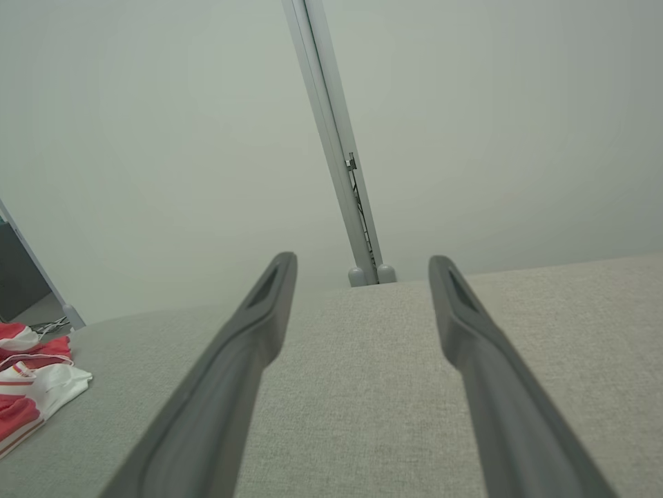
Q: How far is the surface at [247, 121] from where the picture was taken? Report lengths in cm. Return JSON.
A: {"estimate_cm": 72.8}
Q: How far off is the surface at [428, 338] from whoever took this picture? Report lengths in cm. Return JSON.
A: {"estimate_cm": 32.7}
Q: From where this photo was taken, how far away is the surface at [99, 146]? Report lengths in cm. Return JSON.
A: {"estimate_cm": 87.2}
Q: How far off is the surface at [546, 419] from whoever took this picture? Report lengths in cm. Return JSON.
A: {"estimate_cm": 5.4}
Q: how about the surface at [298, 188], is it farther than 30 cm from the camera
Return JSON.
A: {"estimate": true}
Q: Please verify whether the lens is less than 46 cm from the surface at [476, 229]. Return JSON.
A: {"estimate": false}
